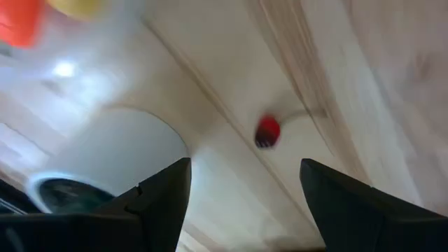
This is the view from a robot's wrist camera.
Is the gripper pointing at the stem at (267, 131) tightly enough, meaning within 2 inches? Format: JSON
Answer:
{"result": true}
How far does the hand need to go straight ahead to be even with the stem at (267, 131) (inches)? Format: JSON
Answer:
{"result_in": 2.9}
